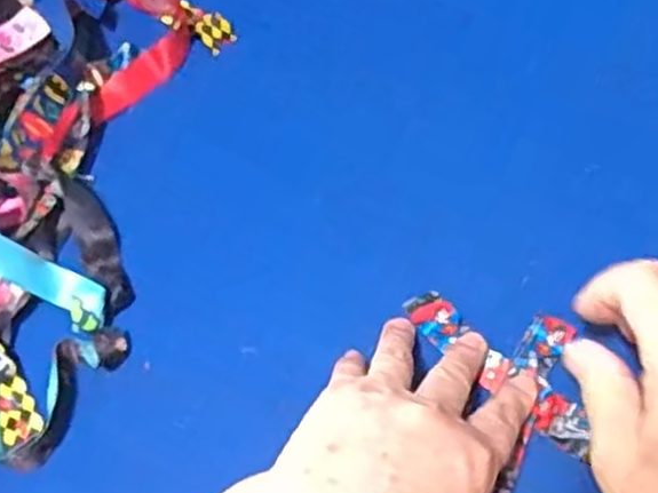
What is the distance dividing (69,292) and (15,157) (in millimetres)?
81

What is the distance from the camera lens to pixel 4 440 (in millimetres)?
430

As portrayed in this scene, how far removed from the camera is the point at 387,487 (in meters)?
0.309

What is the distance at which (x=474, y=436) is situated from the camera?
333 millimetres

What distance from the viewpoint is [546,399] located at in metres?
0.411

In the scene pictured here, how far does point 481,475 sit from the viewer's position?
12.80 inches

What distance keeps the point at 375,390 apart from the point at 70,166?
10.12 inches

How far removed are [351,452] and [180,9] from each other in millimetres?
359

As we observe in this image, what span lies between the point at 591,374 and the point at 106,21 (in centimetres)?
39.4

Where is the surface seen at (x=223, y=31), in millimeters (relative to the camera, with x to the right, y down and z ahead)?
(-67, -136, 557)

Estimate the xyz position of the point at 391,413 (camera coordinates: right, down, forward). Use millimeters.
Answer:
(25, 67, 334)

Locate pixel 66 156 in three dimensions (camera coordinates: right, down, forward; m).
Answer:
(-0.154, -0.052, 0.513)

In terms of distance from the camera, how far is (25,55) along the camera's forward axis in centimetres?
54.9

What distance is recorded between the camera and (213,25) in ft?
1.816

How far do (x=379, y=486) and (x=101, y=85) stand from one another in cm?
34.4

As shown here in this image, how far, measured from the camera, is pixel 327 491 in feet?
1.006

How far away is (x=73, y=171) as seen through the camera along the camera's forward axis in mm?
509
